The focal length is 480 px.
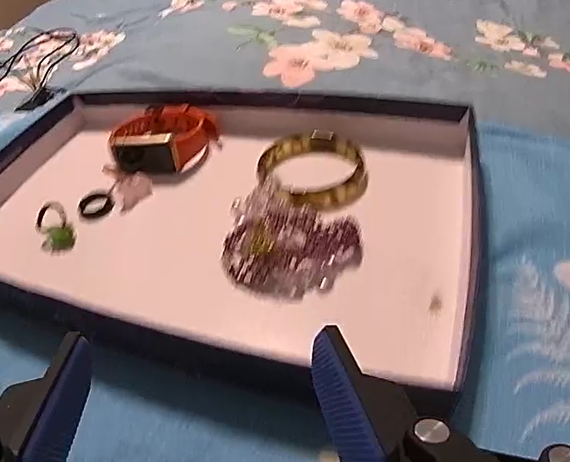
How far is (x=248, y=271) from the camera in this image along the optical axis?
216mm

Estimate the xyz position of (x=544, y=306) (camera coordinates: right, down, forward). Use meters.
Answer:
(0.117, 0.033, 0.188)

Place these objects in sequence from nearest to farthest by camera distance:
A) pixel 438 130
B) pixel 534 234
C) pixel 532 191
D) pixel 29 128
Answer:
pixel 534 234 → pixel 532 191 → pixel 438 130 → pixel 29 128

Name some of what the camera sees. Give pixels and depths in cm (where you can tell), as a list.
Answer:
- green-stone ring (55, 230)
- orange watch (166, 140): 27.5 cm
- mottled bangle (312, 165)
- purple bead bracelet (291, 249)
- black ring (94, 204)

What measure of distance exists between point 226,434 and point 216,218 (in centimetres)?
12.4

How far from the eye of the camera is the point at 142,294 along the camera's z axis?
0.717ft

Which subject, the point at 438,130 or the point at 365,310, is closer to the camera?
the point at 365,310

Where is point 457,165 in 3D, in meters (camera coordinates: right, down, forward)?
(0.104, -0.038, 0.270)

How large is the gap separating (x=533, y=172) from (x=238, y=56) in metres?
0.39

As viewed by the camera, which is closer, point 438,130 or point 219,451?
point 219,451

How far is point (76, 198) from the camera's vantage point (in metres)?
0.28

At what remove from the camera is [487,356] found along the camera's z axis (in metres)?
0.18

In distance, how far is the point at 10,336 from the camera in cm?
20.2

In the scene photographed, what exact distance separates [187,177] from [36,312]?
0.13 meters

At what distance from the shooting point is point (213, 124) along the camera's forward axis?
0.30 meters

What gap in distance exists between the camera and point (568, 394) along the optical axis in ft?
0.51

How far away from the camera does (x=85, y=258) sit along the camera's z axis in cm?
24.1

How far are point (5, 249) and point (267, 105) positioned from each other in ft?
0.62
